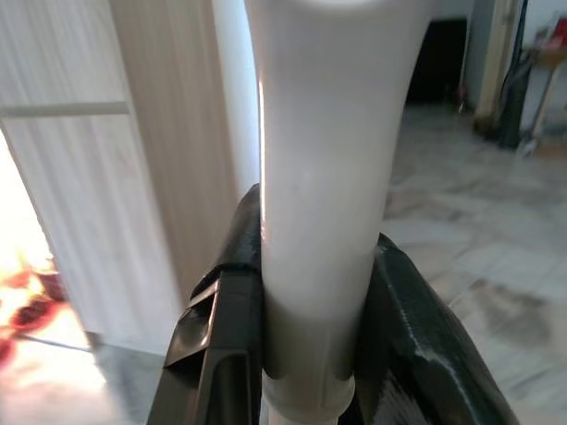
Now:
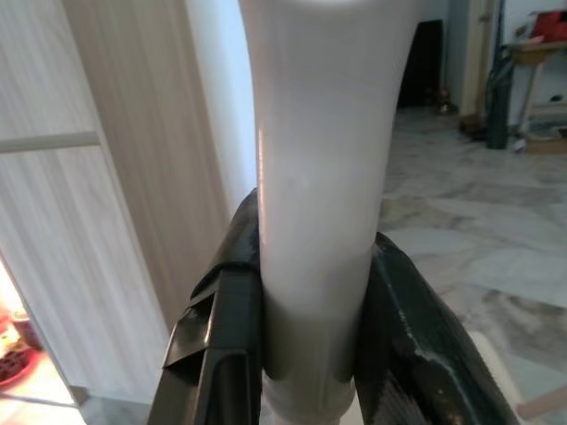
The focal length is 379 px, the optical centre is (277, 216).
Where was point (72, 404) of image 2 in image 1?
[87, 348]
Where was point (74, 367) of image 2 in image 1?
[91, 314]
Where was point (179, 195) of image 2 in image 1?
[194, 166]
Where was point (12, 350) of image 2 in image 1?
[36, 300]
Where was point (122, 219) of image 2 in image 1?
[143, 180]
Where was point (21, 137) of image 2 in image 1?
[62, 103]
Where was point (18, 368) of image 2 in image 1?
[41, 314]
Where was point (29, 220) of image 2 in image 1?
[62, 177]
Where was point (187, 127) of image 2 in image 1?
[204, 105]
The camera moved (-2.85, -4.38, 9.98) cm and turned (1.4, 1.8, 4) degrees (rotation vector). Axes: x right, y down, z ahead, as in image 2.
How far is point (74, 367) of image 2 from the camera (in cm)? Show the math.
In image 1: (91, 314)
Lens distortion: small
With the camera's turn undone = (91, 314) rotated by (-1.4, -1.8, -4) degrees = (82, 339)
Parallax in y = 339 - 367 = -28 px
Pixels from centre = 339 - 216 = 123 px
Depth = (focal length * move down - pixels from centre * move ahead) / parallax = (379 * (-4.38) - 123 * 9.98) / (-28) = (-1660.02 - 1227.54) / (-28) = -2887.56 / (-28) = 103.1 cm
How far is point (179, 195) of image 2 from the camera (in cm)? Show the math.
In image 1: (194, 166)
Lens distortion: small
With the camera's turn undone = (194, 166) rotated by (-1.4, -1.8, -4) degrees = (179, 181)
Parallax in y = 181 - 195 = -14 px
Pixels from centre = 181 - 216 = -35 px
Depth = (focal length * move down - pixels from centre * move ahead) / parallax = (379 * (-4.38) - (-35) * 9.98) / (-14) = (-1660.02 - (-349.3)) / (-14) = -1310.72 / (-14) = 93.6 cm
